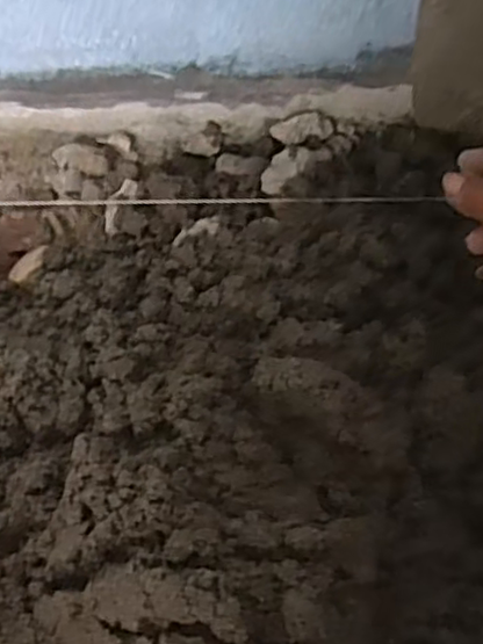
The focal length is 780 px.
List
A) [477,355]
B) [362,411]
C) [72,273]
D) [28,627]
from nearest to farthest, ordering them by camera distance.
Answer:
[28,627], [362,411], [477,355], [72,273]

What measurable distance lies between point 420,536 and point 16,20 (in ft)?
1.39

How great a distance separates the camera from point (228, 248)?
0.56m

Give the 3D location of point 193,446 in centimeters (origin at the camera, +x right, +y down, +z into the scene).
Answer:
(-2.6, 6.7, 42.1)

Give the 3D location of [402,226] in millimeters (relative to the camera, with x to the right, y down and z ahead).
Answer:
(112, -66, 542)

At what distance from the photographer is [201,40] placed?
0.55 m

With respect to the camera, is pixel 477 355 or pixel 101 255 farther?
pixel 101 255

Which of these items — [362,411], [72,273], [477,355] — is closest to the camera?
[362,411]

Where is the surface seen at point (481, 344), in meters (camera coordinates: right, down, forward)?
(0.157, 0.014, 0.509)

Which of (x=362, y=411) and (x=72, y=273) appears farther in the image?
(x=72, y=273)

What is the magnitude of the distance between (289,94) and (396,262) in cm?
16.6

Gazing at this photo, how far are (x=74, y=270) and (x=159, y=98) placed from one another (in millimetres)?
155

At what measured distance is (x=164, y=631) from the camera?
0.36 metres

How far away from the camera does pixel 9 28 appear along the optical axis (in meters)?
0.54

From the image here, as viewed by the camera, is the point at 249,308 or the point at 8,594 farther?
the point at 249,308

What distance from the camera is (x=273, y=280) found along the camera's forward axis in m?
0.53

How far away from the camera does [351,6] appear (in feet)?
1.71

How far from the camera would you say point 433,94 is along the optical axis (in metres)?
0.48

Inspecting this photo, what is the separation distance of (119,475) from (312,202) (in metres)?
0.27

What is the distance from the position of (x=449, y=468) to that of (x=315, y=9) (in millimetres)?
310

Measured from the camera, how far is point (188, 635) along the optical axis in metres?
0.35

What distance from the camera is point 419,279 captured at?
0.53 meters

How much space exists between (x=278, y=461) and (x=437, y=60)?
0.832 feet
